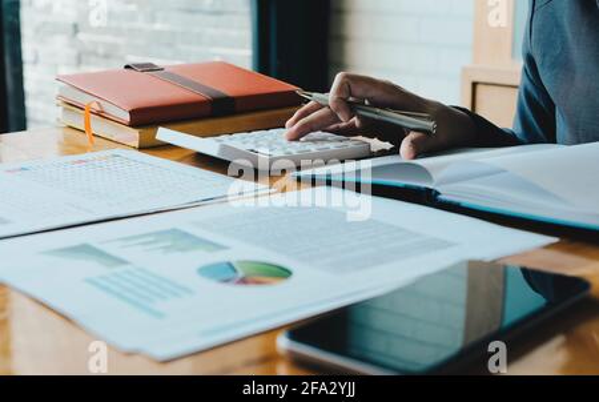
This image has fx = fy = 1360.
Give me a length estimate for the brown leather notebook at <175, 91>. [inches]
Around 8.9 inches
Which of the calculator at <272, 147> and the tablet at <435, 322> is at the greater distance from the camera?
The calculator
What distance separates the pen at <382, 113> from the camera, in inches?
Around 45.2 inches
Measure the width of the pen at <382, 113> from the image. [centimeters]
Around 0.9 centimeters
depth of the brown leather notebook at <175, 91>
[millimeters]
Around 1291 millimeters
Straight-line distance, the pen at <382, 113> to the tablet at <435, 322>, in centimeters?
Around 40.5 centimeters
